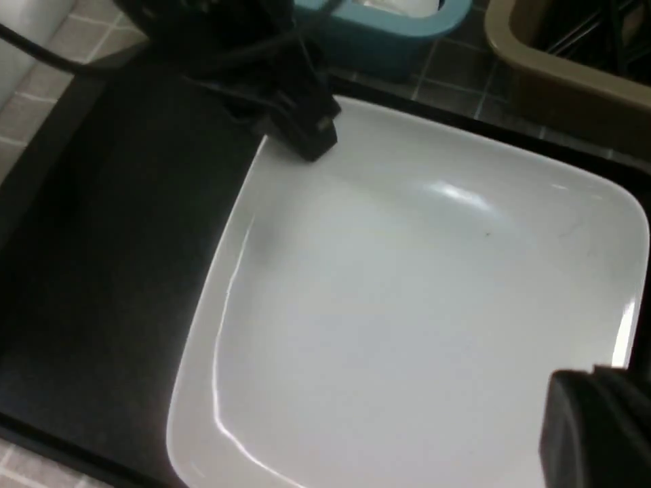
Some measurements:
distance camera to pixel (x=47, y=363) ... 15.4in
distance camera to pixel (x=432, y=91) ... 17.9in
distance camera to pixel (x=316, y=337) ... 15.1in
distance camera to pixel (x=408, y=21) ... 14.6in
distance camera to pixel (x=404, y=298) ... 15.3in
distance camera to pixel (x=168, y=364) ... 15.2in
